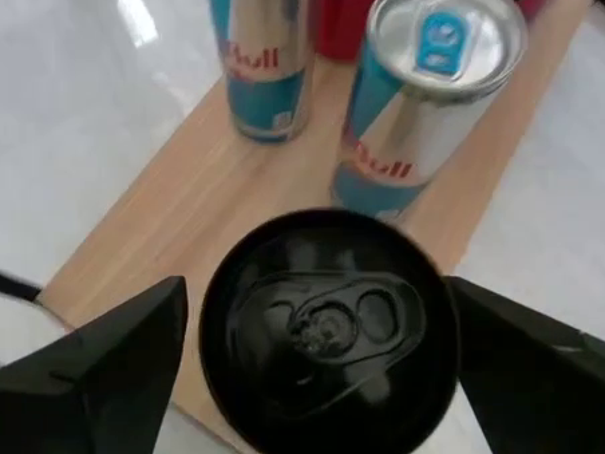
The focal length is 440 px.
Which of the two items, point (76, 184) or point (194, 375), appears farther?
point (76, 184)

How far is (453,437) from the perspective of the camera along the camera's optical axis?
0.869ft

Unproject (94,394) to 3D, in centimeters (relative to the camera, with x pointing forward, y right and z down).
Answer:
(5.9, -2.9, 2.3)

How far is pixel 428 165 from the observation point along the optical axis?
195 millimetres

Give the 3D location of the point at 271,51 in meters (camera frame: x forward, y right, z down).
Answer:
(0.211, -0.016, -0.085)

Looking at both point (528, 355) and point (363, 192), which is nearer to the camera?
point (528, 355)

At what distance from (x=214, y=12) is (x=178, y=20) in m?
0.21

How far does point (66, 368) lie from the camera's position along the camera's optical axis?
5.9 centimetres

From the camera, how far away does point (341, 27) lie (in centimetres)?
28.1

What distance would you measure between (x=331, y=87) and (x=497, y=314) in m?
0.24

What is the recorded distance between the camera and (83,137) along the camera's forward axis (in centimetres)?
33.5

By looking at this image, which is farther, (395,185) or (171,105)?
(171,105)

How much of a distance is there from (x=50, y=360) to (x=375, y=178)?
16.8cm

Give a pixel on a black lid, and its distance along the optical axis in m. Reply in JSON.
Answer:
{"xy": [321, 319], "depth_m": 0.104}

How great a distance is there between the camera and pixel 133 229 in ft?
0.84

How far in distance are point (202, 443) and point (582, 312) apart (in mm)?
256

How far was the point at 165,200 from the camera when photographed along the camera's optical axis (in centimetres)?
26.4

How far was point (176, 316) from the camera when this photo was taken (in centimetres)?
9.1
